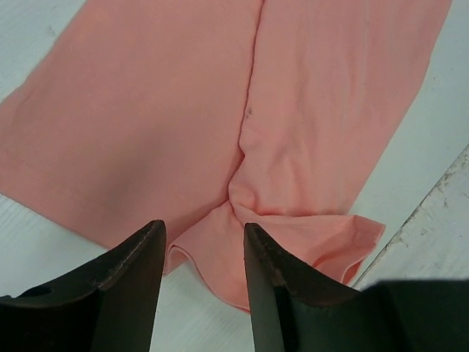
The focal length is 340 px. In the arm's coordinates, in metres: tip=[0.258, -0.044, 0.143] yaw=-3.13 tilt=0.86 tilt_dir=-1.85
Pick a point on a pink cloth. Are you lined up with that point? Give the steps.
Pink cloth: at (215, 104)
Where the gripper would land if lowered straight down: (159, 201)
Gap right in the picture ≈ 0.044 m
Gap up in the picture ≈ 0.076 m
Picture right, in the arm's axes = (cos(yaw), sin(yaw)) = (cos(-3.13), sin(-3.13)) = (-1.000, -0.012)
Picture up, in the arm's axes = (-sin(yaw), cos(yaw)) = (0.012, -1.000)
Move = gap right × picture right + gap up × picture up = 0.044 × (-1.000, -0.012) + 0.076 × (0.012, -1.000) = (-0.043, -0.077) m
Goal = tip + move = (0.258, -0.044) + (-0.043, -0.077) = (0.215, -0.121) m
Length of the move = √((-0.043)² + (-0.077)²) = 0.088 m
Lined up (within 0.02 m)? 0.088 ≥ 0.02, so no
